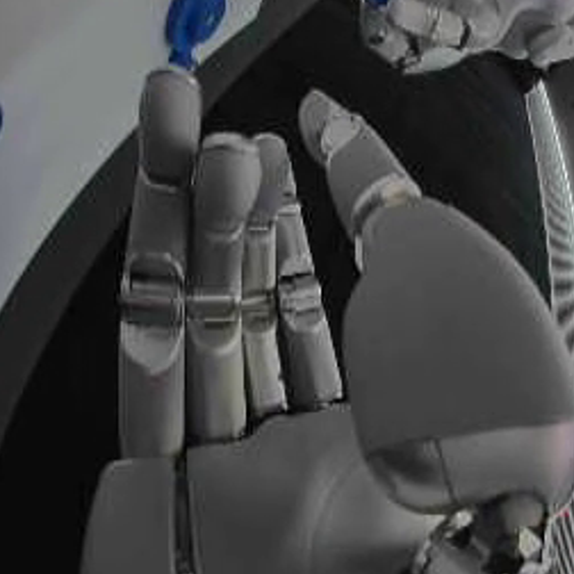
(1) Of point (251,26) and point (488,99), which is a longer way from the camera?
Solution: point (488,99)
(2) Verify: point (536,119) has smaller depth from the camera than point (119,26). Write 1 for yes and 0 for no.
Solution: 0
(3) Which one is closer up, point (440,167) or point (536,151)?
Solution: point (440,167)
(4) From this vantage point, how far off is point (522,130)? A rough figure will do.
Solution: 2.0 m
